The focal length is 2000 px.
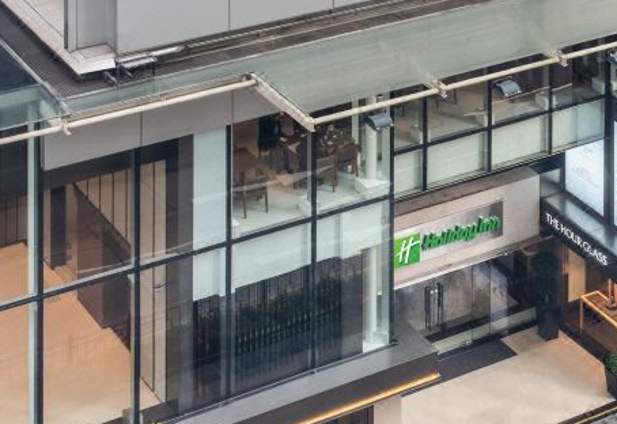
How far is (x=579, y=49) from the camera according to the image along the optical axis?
48.2 metres

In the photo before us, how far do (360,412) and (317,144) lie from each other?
23.5 ft

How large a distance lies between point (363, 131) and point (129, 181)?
5683mm

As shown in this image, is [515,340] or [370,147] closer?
[370,147]

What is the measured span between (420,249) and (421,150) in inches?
154

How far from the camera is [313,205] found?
4406cm

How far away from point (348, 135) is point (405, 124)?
292cm

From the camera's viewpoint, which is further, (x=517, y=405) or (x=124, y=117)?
(x=517, y=405)

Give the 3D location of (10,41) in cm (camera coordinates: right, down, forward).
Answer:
(-618, -354, 4182)

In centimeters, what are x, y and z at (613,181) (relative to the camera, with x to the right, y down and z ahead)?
(777, -77, 5067)

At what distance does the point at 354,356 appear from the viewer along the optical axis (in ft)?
152

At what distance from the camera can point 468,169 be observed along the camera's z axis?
47982 millimetres

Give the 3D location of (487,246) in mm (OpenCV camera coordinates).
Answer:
(4634, 901, 51809)

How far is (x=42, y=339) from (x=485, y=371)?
15.3 m

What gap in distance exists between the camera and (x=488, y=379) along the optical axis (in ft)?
173

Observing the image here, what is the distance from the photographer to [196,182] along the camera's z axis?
42420 mm

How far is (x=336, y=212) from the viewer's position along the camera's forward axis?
4441 cm

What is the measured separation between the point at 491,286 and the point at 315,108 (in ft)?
50.1

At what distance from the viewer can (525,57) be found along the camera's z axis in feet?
151

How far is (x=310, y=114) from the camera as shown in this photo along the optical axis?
40919mm

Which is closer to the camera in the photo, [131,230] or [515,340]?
[131,230]
